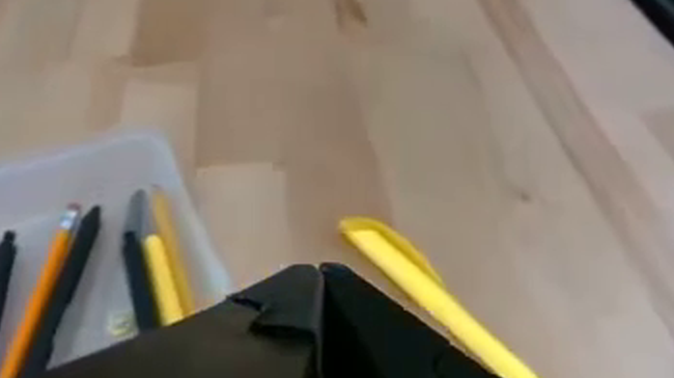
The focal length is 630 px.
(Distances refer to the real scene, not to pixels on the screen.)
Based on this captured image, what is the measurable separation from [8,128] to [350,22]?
0.756ft

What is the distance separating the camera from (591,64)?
15.23 inches

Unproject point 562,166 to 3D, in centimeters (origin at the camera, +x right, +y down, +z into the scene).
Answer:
(10.9, -1.1, 32.8)

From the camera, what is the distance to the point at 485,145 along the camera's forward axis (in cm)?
33.9

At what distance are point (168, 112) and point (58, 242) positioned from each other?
11.4cm

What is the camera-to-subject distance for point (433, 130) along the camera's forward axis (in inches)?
13.71

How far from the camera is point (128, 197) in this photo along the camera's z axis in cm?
30.1

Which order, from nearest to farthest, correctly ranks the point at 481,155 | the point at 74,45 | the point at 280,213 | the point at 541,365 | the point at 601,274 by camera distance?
the point at 541,365 < the point at 601,274 < the point at 280,213 < the point at 481,155 < the point at 74,45

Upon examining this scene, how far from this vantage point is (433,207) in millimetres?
309

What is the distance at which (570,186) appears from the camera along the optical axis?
12.58 inches

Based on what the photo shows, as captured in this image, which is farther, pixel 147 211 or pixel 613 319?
pixel 147 211

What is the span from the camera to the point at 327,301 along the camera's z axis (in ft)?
0.30

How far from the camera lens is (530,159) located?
0.33 m

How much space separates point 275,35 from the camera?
0.41 m

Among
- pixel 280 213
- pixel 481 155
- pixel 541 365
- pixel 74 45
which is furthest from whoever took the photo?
pixel 74 45

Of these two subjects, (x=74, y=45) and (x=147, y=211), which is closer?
(x=147, y=211)

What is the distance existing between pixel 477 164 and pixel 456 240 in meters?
0.05

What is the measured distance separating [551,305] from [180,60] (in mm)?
261

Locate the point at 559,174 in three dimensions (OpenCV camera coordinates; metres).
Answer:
(0.106, -0.007, 0.325)

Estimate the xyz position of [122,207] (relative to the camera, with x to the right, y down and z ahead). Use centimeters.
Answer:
(-10.7, 0.9, 29.9)

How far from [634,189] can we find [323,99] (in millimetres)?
163

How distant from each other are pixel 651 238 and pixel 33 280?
0.905 feet
